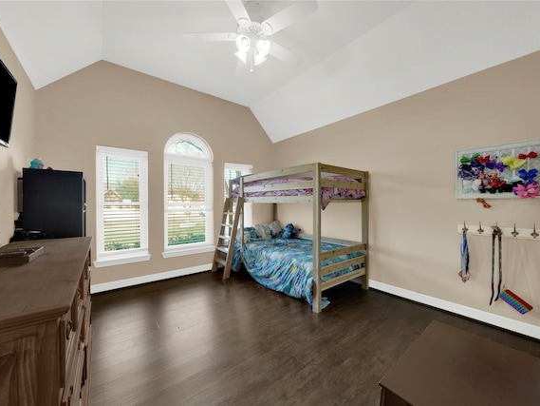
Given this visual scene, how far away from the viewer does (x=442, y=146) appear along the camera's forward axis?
264 cm

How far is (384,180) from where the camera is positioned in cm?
317

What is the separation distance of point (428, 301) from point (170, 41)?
14.3ft

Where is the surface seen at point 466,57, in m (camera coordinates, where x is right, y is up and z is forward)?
(2.05, 1.52, 2.37)

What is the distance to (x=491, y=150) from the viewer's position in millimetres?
2305

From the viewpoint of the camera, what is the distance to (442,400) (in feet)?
2.42

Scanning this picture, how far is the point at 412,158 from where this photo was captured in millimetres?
2900

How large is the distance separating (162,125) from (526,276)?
4754 millimetres

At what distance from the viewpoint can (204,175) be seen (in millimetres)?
4161

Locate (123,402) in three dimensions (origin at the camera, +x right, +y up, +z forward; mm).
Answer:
(-929, -1269, 1492)

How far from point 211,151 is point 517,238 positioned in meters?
4.14

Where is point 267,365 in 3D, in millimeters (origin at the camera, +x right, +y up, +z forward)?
(-19, -1261, 1799)

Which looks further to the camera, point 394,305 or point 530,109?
point 394,305

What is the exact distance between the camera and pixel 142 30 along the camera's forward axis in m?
2.58

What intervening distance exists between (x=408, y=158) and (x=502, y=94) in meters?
1.00

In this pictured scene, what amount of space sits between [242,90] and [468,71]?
3054mm

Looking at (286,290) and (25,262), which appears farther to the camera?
(286,290)

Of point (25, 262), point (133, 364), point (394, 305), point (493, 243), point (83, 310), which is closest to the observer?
point (25, 262)

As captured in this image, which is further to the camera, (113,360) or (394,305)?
(394,305)

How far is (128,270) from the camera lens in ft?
11.1

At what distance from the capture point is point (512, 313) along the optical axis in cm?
219

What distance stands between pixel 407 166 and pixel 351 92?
1.31m

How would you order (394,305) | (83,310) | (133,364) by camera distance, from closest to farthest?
1. (83,310)
2. (133,364)
3. (394,305)
